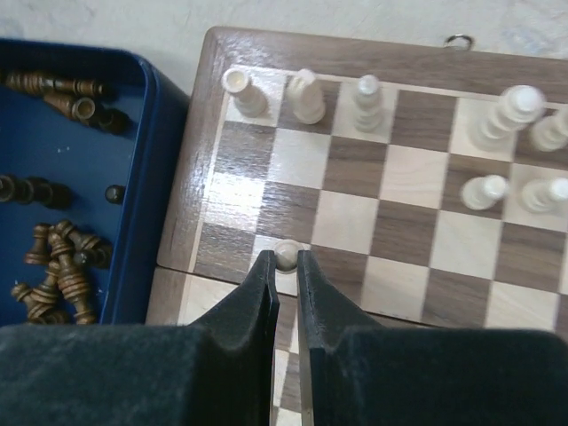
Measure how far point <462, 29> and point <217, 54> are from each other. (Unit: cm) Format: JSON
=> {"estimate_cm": 14.4}
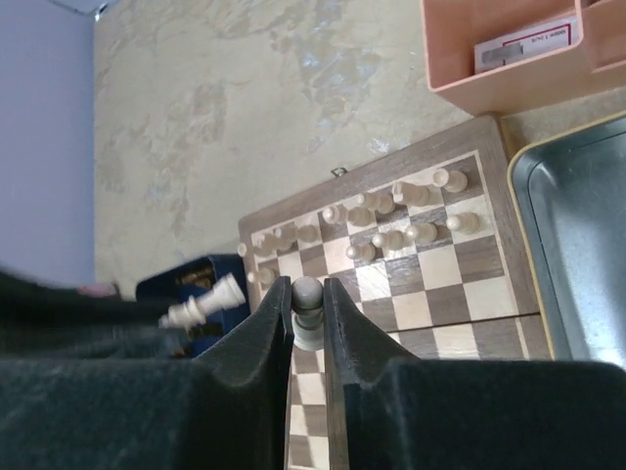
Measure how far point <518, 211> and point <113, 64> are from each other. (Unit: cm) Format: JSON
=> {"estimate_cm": 73.6}
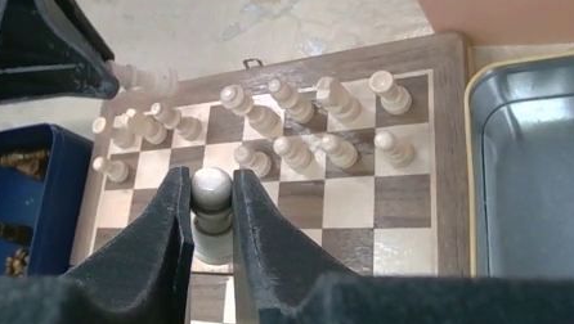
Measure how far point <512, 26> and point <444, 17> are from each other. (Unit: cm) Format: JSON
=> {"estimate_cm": 3.6}
